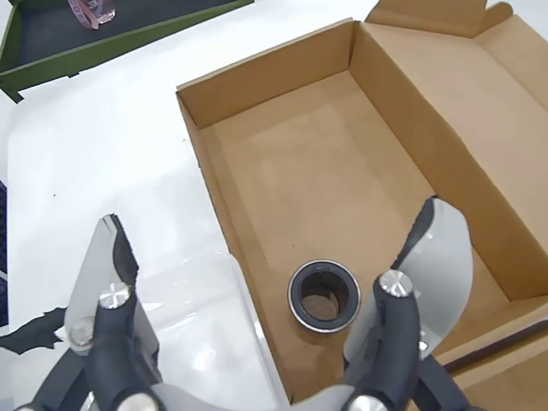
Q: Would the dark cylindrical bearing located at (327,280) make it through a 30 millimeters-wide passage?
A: Nope.
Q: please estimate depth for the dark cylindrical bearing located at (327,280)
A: 0.234 meters.
